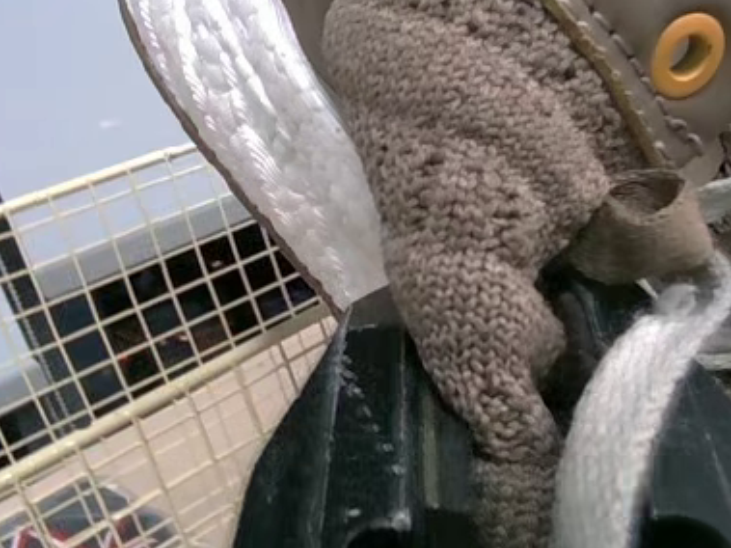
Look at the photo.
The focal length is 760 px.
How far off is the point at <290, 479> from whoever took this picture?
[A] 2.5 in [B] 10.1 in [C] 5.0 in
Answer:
A
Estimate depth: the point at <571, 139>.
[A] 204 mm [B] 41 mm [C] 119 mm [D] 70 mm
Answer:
D
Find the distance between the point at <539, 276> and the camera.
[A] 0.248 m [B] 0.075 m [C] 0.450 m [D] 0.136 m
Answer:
B
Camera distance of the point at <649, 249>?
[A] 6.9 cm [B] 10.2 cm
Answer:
A
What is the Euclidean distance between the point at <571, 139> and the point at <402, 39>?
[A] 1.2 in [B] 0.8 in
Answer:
B
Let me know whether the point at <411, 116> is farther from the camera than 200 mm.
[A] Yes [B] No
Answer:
B
